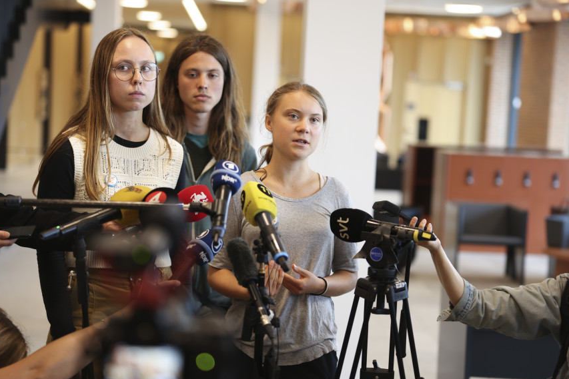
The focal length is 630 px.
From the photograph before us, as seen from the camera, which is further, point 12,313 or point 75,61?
point 75,61

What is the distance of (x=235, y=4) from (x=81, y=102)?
14.7 m

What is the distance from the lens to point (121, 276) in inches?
54.1

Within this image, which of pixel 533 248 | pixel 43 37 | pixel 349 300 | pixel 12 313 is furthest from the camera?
pixel 43 37

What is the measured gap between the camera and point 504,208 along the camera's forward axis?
7.19 metres

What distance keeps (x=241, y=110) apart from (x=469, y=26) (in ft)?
37.6

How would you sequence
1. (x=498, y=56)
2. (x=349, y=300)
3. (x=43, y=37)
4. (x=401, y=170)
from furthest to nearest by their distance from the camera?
(x=43, y=37)
(x=498, y=56)
(x=401, y=170)
(x=349, y=300)

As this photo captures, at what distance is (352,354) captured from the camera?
2.98 meters

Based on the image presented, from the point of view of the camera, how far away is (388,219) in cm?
168

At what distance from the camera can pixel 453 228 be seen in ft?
22.9

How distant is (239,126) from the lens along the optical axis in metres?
2.62

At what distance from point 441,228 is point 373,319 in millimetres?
3425

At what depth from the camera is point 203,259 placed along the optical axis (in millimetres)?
1538

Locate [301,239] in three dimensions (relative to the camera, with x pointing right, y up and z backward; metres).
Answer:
(0.05, -0.15, -1.89)

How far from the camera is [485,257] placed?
8.34m

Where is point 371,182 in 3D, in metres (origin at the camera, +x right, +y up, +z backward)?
(0.42, 0.04, -3.01)

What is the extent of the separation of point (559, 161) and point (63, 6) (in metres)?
8.92

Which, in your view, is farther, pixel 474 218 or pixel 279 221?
pixel 474 218

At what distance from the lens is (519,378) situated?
10.2ft

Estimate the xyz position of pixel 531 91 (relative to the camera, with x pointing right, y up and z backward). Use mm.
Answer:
(5082, 2019, -12956)

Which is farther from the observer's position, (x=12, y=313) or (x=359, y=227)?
(x=12, y=313)

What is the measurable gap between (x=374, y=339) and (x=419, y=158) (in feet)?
21.5

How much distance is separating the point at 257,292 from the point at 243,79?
1593 cm
